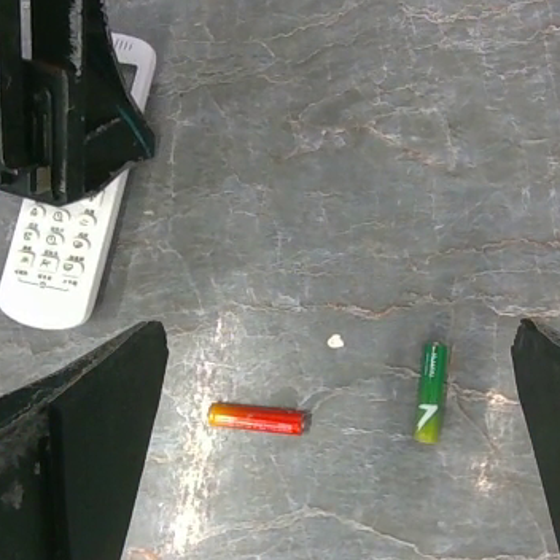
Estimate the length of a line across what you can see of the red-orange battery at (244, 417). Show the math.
True size ≈ 4.5 cm
Opposite edges: (207, 414), (307, 423)
Apparent size = sqrt((307 - 207)^2 + (423 - 414)^2) = 100 px
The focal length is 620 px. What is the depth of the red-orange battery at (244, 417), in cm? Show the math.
Depth = focal length * true size / apparent size = 620 * 4.5 / 100 = 27.9 cm
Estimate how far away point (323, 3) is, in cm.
31.4
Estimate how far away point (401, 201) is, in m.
0.29
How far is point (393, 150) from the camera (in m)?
0.30
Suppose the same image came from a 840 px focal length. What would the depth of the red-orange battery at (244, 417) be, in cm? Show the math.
Depth = focal length * true size / apparent size = 840 * 4.5 / 100 = 37.8 cm
